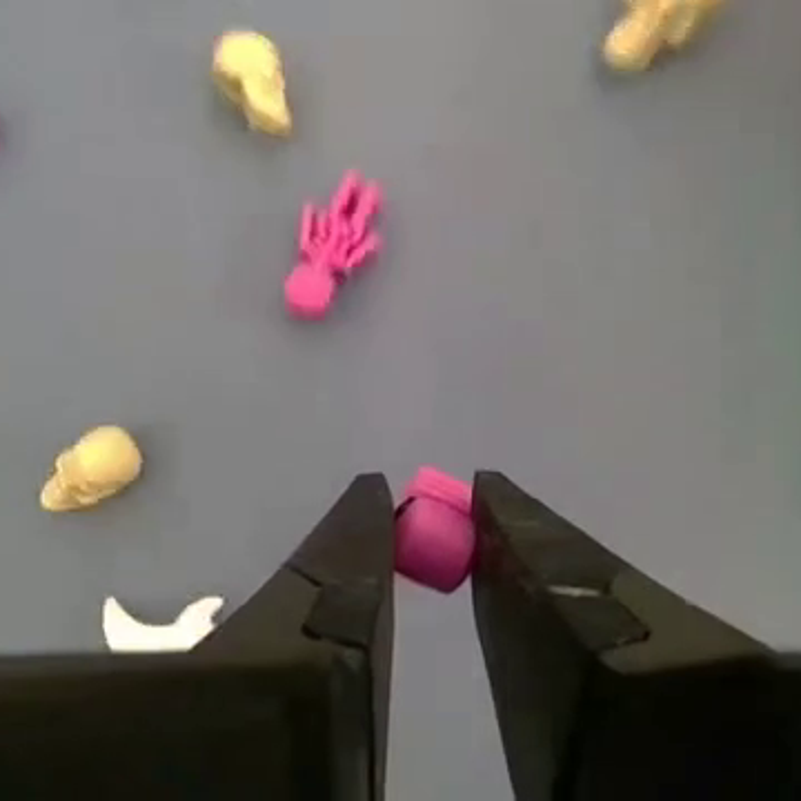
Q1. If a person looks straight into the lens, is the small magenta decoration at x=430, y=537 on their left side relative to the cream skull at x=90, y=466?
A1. yes

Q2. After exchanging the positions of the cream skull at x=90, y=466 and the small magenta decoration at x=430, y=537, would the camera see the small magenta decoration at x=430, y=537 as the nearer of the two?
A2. no

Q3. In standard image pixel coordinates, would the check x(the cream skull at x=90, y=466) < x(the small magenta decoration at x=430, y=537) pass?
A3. yes

